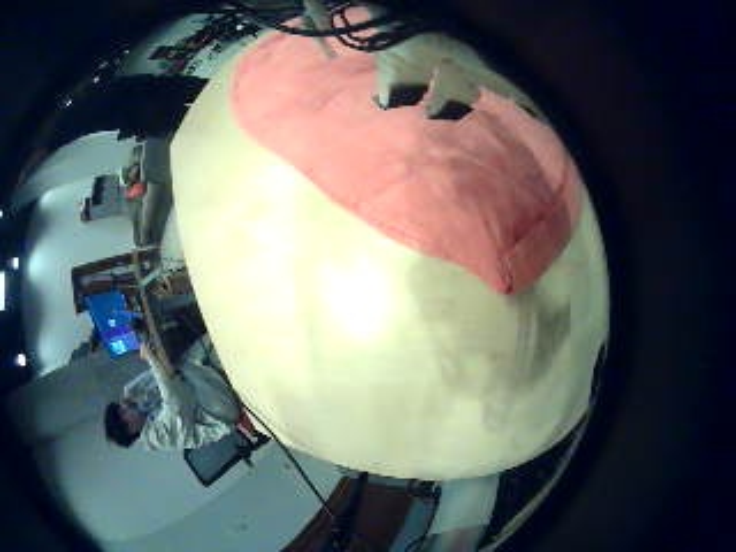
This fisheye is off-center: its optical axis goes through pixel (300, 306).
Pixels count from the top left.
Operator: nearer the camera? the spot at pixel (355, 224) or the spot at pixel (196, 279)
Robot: The spot at pixel (355, 224)
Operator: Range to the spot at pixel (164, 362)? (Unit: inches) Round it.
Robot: ~28 inches
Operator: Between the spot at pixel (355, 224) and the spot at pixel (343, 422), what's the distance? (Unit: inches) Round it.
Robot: ~8 inches
